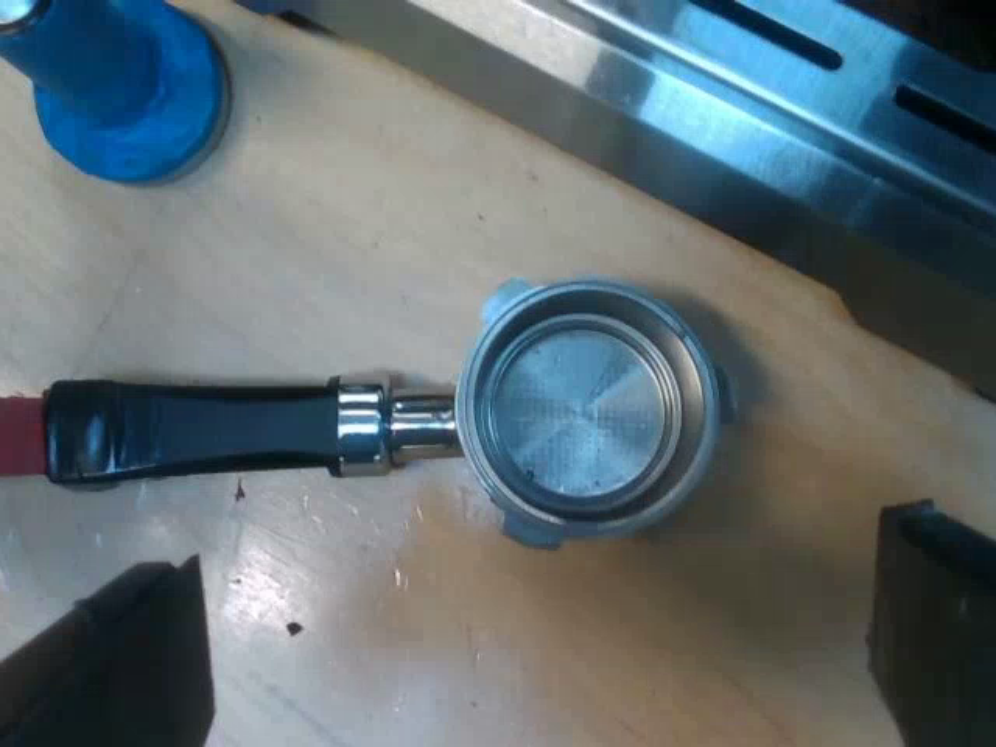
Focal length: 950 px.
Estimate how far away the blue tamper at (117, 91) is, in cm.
24.2
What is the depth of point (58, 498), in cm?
25.9
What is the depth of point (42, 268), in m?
0.264
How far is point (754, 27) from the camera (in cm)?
20.2
